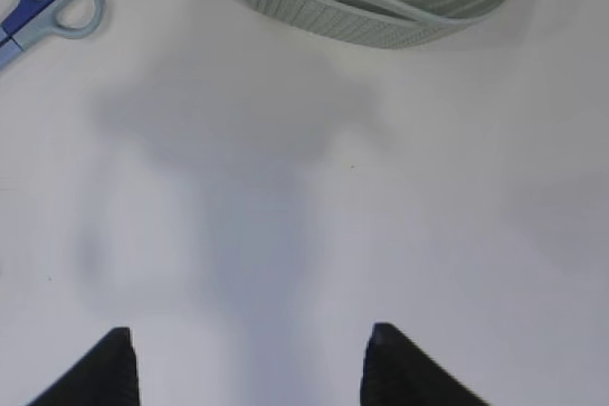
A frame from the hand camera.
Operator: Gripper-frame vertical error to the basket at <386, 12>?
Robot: Up 5.7 cm.
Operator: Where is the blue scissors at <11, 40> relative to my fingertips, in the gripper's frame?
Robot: Left 12.8 cm, then up 4.0 cm, then forward 23.0 cm.
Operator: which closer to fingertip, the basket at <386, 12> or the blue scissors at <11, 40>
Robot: The basket.
